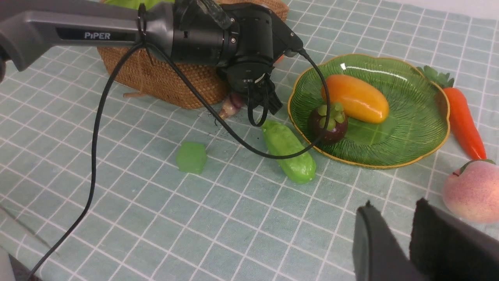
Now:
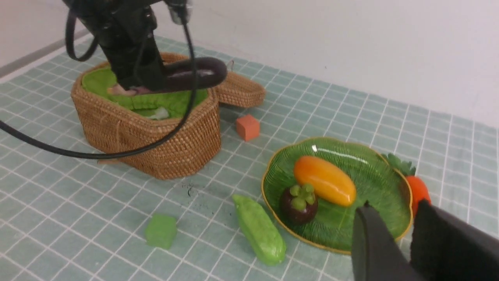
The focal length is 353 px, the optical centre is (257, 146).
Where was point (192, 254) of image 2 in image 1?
[223, 177]
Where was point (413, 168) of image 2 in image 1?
[451, 79]
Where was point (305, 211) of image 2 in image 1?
[334, 130]
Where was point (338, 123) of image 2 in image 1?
[369, 38]
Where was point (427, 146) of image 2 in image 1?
[467, 56]
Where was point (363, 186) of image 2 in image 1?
[396, 102]
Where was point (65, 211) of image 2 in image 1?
[97, 145]
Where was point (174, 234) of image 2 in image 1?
[205, 160]
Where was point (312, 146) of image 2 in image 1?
[341, 64]
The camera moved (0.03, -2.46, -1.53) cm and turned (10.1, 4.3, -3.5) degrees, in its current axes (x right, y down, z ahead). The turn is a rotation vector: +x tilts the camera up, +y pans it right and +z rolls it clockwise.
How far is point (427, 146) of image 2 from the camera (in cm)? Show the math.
Match in image 1: (467, 56)
Lens distortion: small
With the camera's turn undone = (467, 56) rotated by (-10.1, -4.3, 3.5) degrees = (431, 134)
Shift in y = 134 - 146 = -12 px
Pixels from centre = 134 - 146 = -12 px
Depth = (focal length * move down - pixels from centre * move ahead) / shift = (353 * (-2.46) - (-12) * (-1.53)) / (-12) = (-868.38 - 18.36) / (-12) = -886.74 / (-12) = 73.9 cm
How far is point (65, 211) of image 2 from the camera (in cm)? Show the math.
Match in image 1: (97, 145)
Lens distortion: small
With the camera's turn undone = (97, 145) rotated by (-10.1, -4.3, 3.5) degrees = (60, 198)
Shift in y = 198 - 211 = -13 px
Pixels from centre = 198 - 146 = 52 px
Depth = (focal length * move down - pixels from centre * move ahead) / shift = (353 * (-2.46) - 52 * (-1.53)) / (-13) = (-868.38 - (-79.56)) / (-13) = -788.82 / (-13) = 60.7 cm
